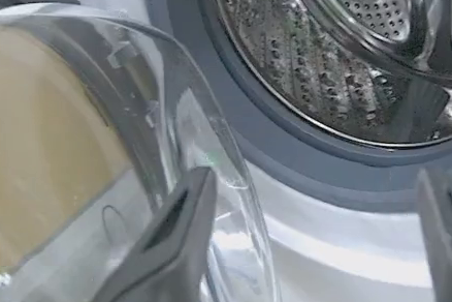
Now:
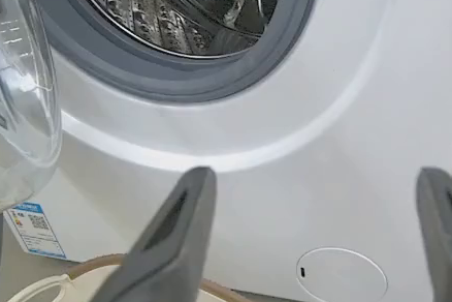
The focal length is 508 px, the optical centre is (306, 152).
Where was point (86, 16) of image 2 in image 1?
[272, 116]
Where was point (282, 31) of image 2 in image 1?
out of view
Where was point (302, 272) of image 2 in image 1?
out of view
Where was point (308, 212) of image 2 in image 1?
out of view
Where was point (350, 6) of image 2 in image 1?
out of view
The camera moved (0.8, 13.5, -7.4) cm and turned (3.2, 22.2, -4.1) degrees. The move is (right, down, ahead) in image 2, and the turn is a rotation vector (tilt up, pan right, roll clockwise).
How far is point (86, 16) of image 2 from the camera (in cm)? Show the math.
Same point in image 1: (272, 116)
Lens distortion: small
Without the rotation = (272, 116) rotated by (-3.2, -22.2, 4.1) degrees = (61, 132)
Disparity in y = 132 - 16 = 116 px
Pixels from centre = 132 - 152 = -20 px
Depth = (focal length * move down - pixels from centre * move ahead) / disparity = (508 * 13.5 - (-20) * (-7.4)) / 116 = (6858 - 148) / 116 = 6710 / 116 = 57.8 cm
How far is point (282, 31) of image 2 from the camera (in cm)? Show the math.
Same point in image 1: out of view, so can't triangulate
Estimated depth: about 46.5 cm
